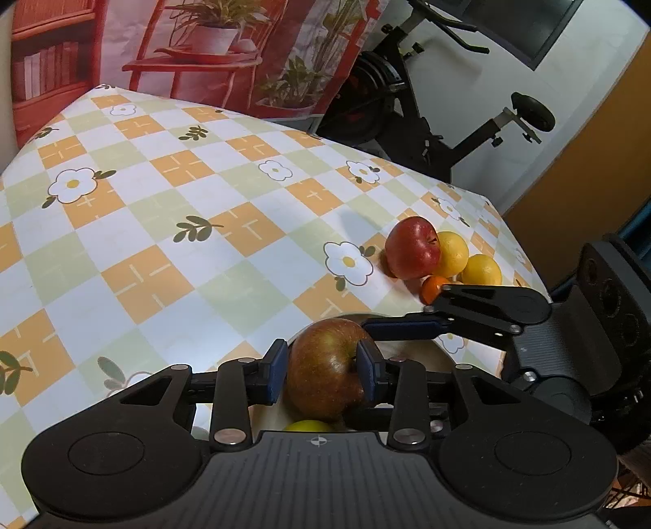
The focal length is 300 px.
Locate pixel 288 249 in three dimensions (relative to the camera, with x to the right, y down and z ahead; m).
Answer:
(-0.029, -0.024, 0.280)

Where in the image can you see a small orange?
(433, 287)

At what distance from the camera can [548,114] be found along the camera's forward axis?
2.430 ft

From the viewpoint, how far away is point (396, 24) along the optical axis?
3.136 feet

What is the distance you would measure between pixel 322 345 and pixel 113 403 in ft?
0.36

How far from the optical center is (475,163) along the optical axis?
128.5cm

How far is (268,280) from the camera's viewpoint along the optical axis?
0.821 feet

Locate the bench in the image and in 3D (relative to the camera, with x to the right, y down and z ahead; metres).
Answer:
[212, 243], at (-0.091, -0.027, 0.248)

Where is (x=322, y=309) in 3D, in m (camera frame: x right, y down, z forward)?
(0.003, 0.028, 0.256)

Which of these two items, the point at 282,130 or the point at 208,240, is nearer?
the point at 208,240

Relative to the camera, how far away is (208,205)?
0.890 feet

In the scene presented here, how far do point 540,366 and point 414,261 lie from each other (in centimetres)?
16.9

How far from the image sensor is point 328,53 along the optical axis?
36.28 inches

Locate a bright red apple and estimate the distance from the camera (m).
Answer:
(413,248), 0.285 m

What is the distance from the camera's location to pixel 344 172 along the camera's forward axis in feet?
1.36

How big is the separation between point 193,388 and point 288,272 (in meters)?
0.18

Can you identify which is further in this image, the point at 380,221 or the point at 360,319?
the point at 380,221

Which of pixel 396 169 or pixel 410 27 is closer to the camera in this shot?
pixel 396 169

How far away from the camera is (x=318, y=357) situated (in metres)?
0.15

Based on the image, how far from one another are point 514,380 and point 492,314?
0.192ft
